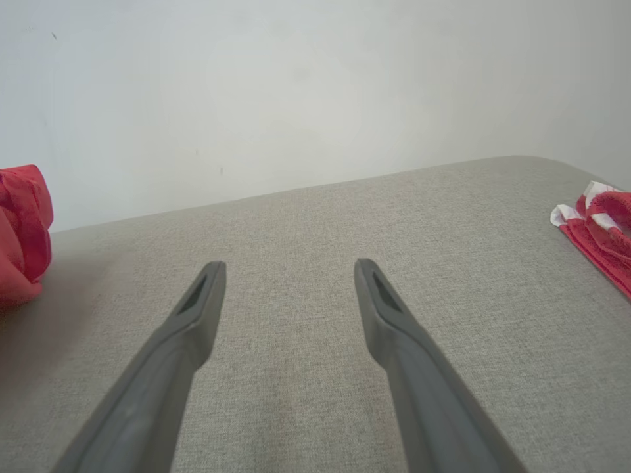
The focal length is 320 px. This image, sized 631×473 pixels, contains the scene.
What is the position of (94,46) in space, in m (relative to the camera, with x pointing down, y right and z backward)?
(-0.293, -0.340, -0.495)

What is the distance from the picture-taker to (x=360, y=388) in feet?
0.558

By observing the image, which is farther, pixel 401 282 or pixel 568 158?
pixel 568 158

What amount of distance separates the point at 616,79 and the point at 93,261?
2.677 ft

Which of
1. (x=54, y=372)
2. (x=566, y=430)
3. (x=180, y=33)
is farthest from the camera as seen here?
(x=180, y=33)

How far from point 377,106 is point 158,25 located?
360mm

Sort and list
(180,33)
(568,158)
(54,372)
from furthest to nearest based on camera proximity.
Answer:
(568,158), (180,33), (54,372)

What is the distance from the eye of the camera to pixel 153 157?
574mm

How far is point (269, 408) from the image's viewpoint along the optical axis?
0.165 m

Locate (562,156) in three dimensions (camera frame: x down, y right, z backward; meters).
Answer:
(-0.147, 0.452, -0.610)

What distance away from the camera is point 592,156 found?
2.013 ft

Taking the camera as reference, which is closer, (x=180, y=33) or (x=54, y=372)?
(x=54, y=372)

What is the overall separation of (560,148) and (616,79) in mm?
127

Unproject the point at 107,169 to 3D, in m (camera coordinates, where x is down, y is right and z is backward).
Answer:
(-0.121, -0.376, -0.575)

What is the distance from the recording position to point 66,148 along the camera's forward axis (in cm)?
55.4

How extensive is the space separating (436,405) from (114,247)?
36.7cm

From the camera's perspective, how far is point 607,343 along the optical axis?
180mm

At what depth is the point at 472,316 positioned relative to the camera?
204 mm

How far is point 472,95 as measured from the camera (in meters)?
0.556

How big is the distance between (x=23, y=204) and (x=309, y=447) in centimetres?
25.7

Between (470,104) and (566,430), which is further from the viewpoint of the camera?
(470,104)

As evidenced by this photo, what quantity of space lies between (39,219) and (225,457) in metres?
0.226

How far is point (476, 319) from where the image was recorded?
20.2 centimetres
